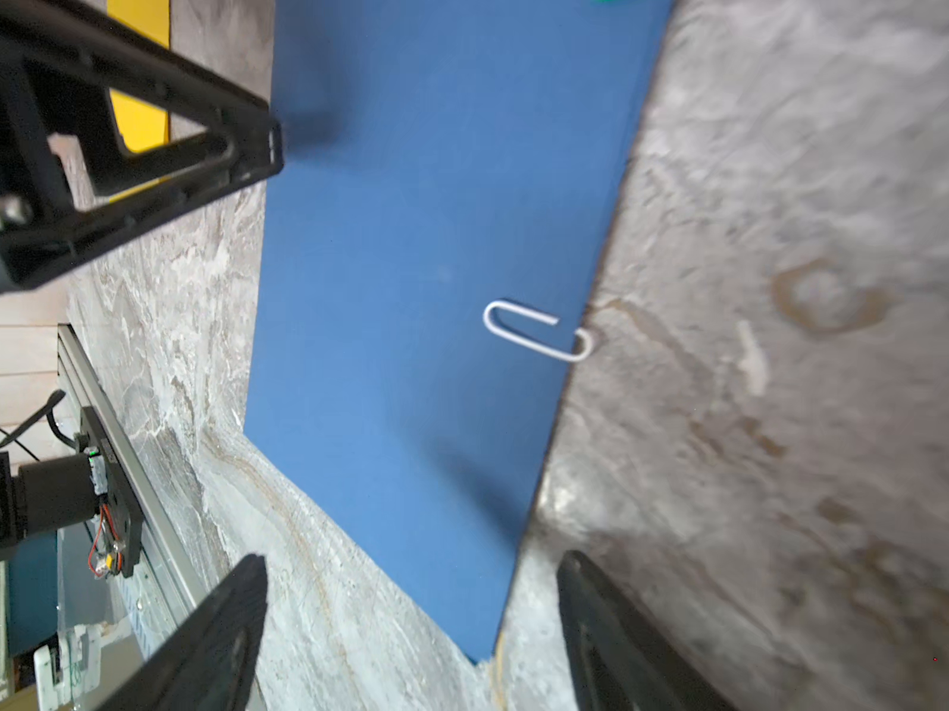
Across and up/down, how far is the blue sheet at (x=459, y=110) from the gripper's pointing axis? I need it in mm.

Right 12 mm, up 94 mm.

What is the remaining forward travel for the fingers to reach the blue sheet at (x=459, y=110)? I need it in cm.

7 cm.

